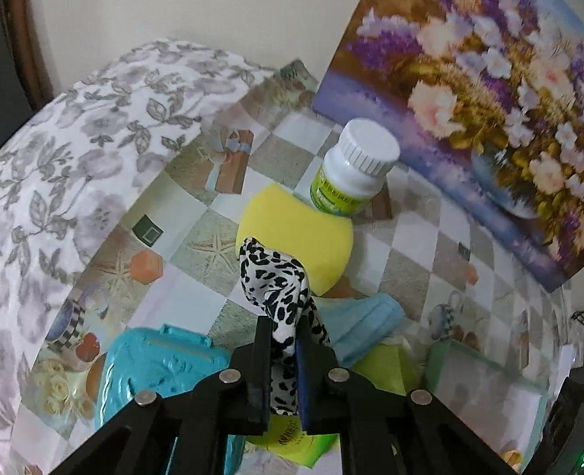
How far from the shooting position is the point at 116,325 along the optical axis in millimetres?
182

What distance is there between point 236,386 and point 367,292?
0.21 meters

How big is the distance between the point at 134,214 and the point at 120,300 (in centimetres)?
7.8

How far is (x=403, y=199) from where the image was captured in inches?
12.98

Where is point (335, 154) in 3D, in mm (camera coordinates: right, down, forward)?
(38, -72, 224)

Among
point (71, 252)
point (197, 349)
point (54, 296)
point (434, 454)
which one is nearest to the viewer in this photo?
point (434, 454)

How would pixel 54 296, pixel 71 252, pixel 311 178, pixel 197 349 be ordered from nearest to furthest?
pixel 197 349, pixel 54 296, pixel 71 252, pixel 311 178

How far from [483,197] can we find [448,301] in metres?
0.19

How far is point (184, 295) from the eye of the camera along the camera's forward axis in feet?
0.70

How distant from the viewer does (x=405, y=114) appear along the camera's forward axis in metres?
0.32

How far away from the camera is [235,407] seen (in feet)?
0.21

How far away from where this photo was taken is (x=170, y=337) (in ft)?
0.40

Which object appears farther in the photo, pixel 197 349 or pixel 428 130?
pixel 428 130

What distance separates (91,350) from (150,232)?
0.12m

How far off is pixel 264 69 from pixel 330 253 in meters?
0.35

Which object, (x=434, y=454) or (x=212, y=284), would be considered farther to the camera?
(x=212, y=284)

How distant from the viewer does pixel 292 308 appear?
0.350ft

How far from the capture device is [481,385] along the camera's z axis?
23.6 centimetres

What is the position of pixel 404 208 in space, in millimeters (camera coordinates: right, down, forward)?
(145, -39, 324)

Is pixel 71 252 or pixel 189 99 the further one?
pixel 189 99

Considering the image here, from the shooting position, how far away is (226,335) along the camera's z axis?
8.21 inches

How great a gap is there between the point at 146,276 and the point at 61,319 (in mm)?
91

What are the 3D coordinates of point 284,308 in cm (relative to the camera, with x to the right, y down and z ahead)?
(-0.3, 2.9, 10.7)
